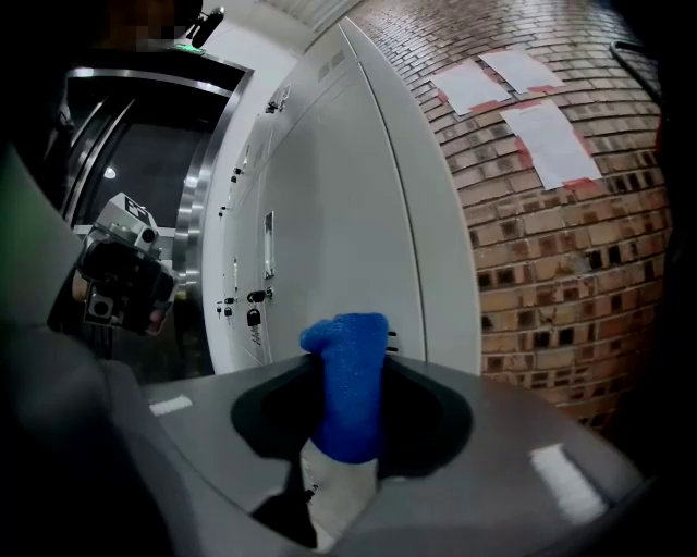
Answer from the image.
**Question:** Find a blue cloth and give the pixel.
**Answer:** (x=346, y=374)

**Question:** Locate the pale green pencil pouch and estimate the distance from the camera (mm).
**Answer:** I don't see the pale green pencil pouch anywhere in the frame.

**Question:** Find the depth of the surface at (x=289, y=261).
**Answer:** Maybe 207 mm.

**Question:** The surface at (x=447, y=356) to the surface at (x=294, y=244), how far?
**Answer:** 191 mm

